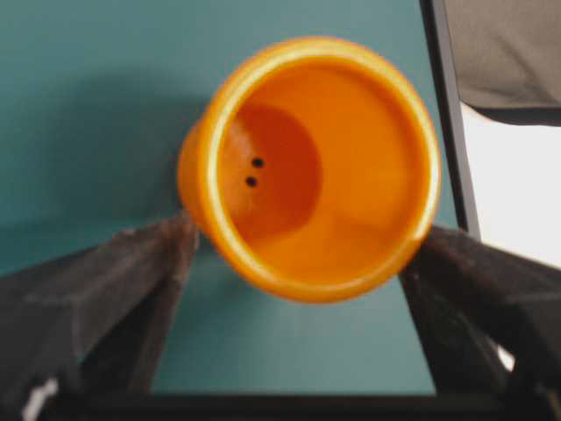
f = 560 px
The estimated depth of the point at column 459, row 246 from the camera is 125 millimetres.
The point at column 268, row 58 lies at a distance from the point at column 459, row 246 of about 59 millimetres.
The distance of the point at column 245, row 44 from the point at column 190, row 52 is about 20 millimetres.
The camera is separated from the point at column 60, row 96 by 167 millimetres.
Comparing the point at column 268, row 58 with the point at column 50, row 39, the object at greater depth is the point at column 50, row 39.
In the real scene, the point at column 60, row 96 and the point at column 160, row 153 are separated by 34 millimetres, point to point.
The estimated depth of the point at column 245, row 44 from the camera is 188 millimetres.
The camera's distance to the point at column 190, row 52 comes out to 181 millimetres.
